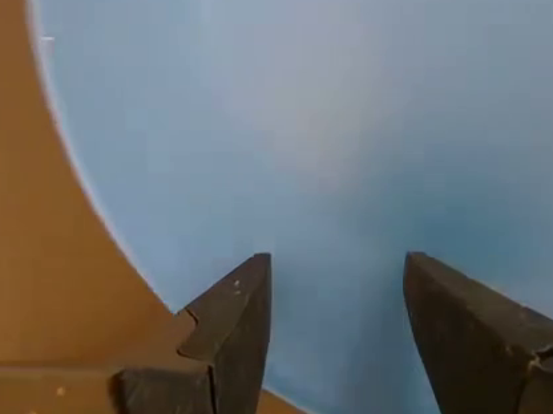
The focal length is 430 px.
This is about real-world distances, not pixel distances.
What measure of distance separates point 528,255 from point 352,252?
0.04 m

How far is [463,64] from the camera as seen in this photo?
108mm

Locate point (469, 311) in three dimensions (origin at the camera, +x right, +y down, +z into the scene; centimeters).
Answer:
(3.3, 1.8, 7.2)

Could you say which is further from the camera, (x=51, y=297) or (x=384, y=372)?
(x=51, y=297)

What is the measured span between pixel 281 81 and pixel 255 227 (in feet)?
0.14

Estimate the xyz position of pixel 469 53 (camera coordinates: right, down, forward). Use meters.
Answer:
(0.050, -0.040, 0.108)

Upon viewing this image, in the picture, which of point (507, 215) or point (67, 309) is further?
point (67, 309)

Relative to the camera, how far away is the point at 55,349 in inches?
5.52

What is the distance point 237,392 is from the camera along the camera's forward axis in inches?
2.85

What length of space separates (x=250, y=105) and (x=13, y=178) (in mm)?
82

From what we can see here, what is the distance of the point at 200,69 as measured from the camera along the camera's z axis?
0.12m

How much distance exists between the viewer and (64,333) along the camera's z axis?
0.14m

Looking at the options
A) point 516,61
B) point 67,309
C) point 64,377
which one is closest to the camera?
point 64,377

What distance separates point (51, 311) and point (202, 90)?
85 millimetres

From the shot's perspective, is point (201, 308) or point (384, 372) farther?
point (384, 372)

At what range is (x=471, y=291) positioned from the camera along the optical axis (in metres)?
0.08

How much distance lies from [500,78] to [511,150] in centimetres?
1.9

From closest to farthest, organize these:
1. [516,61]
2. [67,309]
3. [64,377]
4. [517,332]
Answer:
[64,377]
[517,332]
[516,61]
[67,309]

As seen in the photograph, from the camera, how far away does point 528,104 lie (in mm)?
105

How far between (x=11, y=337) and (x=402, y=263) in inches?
4.97

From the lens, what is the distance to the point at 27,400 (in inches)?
1.45

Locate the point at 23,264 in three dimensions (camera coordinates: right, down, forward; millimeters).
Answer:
(-81, 19, 142)

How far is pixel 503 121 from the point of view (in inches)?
4.20
